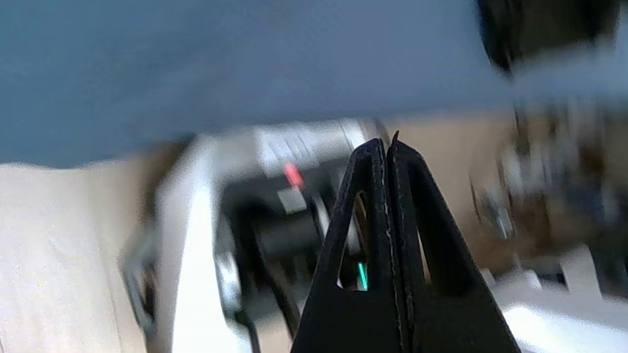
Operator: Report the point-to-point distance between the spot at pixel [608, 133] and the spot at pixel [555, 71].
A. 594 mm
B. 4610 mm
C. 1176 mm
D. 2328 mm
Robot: C
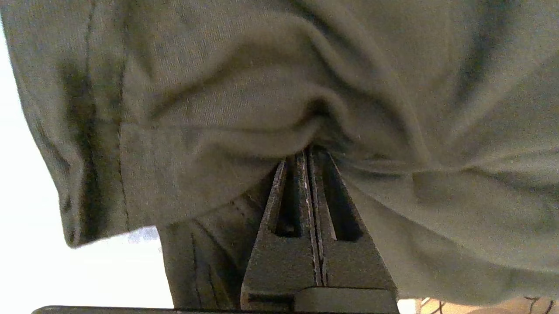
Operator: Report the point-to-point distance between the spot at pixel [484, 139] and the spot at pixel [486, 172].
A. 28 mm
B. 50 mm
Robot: A
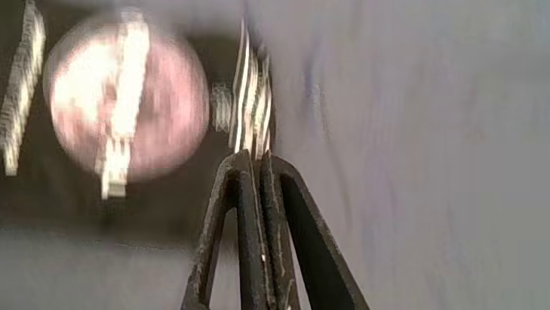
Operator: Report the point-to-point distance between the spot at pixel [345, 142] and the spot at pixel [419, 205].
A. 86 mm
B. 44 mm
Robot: A
